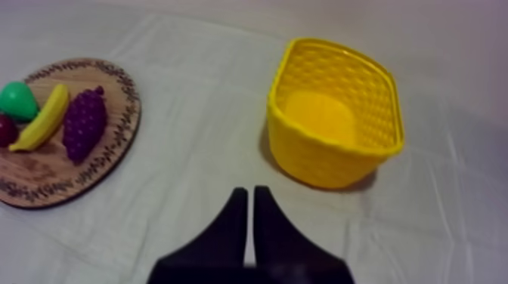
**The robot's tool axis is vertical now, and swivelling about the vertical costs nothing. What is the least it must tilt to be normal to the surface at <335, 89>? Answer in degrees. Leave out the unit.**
76

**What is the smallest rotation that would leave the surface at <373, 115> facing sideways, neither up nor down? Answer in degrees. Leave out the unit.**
16

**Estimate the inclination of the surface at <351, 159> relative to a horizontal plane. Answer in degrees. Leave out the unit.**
86

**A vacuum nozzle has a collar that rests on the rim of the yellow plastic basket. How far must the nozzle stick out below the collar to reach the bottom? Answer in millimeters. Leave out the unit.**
106

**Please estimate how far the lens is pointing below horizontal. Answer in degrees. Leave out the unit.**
51

